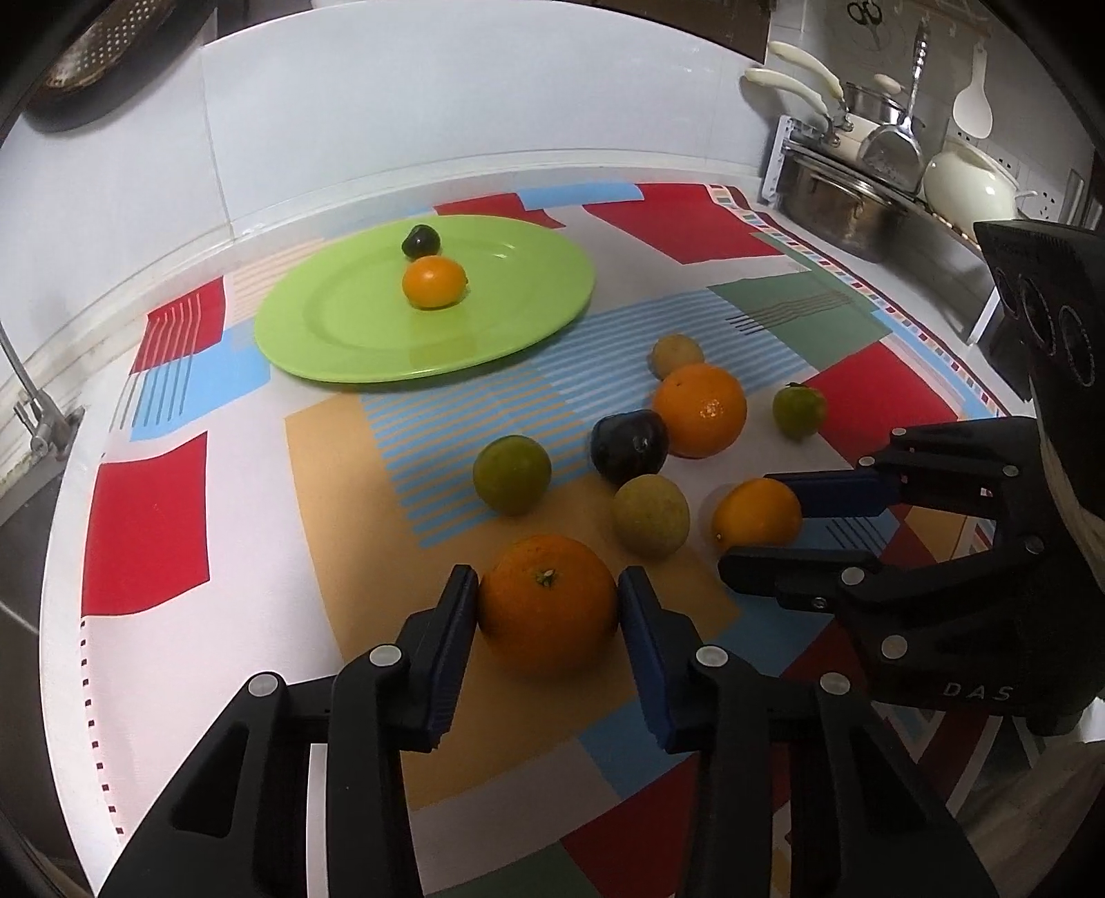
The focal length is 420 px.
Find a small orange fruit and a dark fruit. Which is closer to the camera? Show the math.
Small orange fruit: at (435, 282), depth ~ 21.6 cm
Dark fruit: at (630, 441), depth ~ 15.0 cm
Comparison: 15.0 < 21.6
Closer: dark fruit
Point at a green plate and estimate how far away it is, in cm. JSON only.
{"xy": [339, 319], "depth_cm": 22.8}
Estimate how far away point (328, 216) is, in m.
0.289
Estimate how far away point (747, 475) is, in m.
0.173
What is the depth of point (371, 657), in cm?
7.4
